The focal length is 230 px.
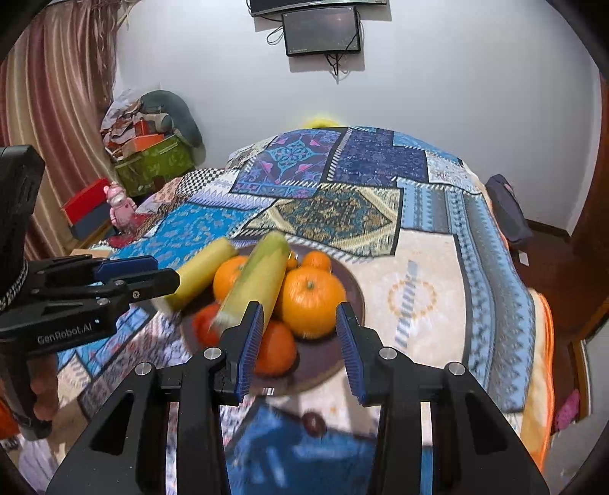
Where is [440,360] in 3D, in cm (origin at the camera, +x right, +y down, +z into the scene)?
(12.8, 9.6, 16.7)

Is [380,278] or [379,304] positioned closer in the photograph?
[379,304]

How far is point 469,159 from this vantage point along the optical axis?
1.061m

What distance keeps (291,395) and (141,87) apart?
7.238 feet

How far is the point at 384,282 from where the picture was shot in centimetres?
25.2

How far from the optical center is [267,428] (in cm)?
15.4

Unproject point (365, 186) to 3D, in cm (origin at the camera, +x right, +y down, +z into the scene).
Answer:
(13.3, -13.1, 43.4)

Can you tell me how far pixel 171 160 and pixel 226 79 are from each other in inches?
25.81

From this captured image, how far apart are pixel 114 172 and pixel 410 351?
6.262 ft

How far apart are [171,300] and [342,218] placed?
0.943ft

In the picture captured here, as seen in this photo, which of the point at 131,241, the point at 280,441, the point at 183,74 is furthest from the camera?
the point at 183,74

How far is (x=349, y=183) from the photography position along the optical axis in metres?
0.448

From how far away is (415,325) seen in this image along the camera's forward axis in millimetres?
198

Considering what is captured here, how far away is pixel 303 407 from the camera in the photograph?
0.169 m

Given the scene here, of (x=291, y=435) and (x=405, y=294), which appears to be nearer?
(x=291, y=435)

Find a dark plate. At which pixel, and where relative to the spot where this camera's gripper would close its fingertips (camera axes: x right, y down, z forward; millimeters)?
(354,289), offset (59, 2, 114)

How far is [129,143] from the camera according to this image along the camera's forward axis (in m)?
1.075

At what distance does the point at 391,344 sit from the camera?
19.5 centimetres
